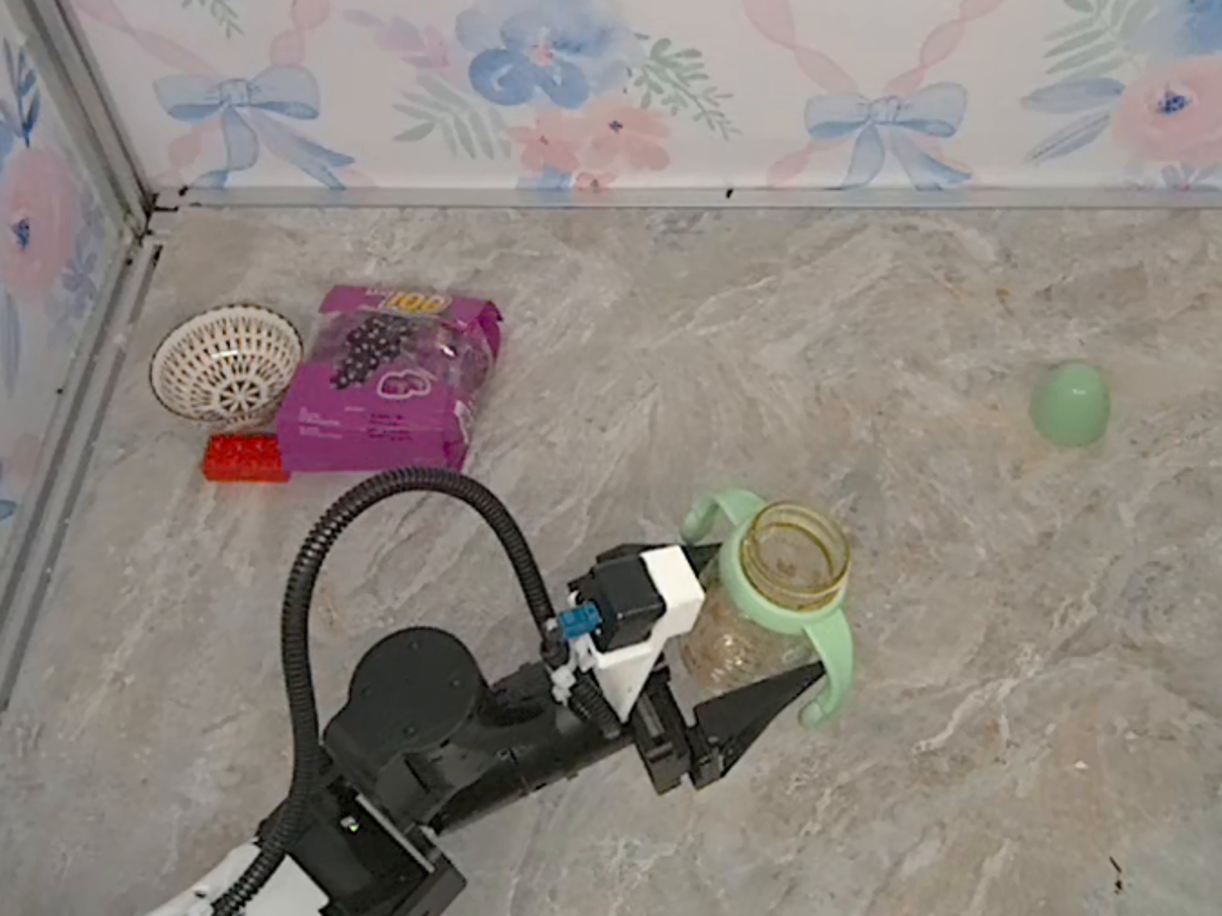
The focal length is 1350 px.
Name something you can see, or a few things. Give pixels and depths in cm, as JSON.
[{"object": "purple snack bag", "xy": [388, 379], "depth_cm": 101.9}, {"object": "white mesh basket", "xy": [225, 364], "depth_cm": 109.3}, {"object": "red toy brick", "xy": [221, 457], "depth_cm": 103.2}]
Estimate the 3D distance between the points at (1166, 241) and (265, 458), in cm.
79.6
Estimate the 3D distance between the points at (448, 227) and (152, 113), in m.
0.275
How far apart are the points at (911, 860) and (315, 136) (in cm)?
79.0
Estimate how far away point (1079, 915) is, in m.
0.849
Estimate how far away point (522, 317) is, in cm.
115.1
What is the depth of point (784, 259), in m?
1.196
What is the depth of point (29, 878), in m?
0.861
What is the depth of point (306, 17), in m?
1.124
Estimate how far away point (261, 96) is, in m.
1.191
